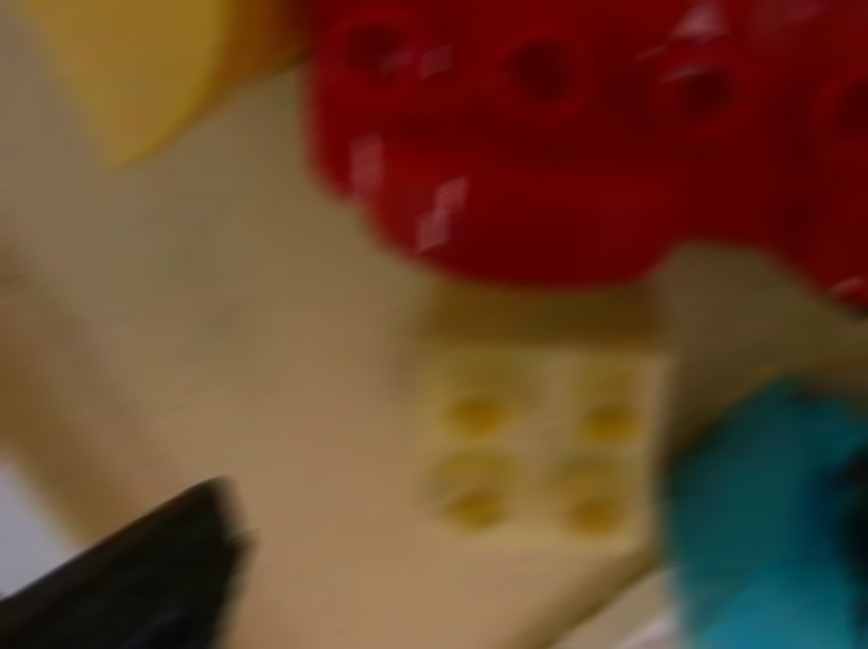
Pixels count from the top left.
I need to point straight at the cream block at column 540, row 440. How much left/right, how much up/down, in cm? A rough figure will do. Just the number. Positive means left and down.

(0, -1)

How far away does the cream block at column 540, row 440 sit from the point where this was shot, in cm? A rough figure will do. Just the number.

9

